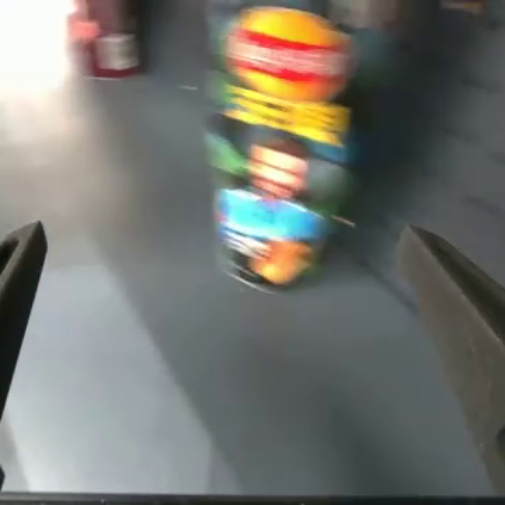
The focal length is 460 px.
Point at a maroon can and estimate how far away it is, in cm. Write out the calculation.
Position in the image: (103, 20)
Edges: (72, 39), (138, 39)
Apparent size = 138 − 72 = 66 px
Physical size ≈ 7.0 cm
Distance = focal length × physical size ÷ apparent size = 460 × 7.0 ÷ 66 = 48.8 cm
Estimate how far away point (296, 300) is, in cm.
32.4
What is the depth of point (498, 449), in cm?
8.2
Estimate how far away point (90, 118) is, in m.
0.482
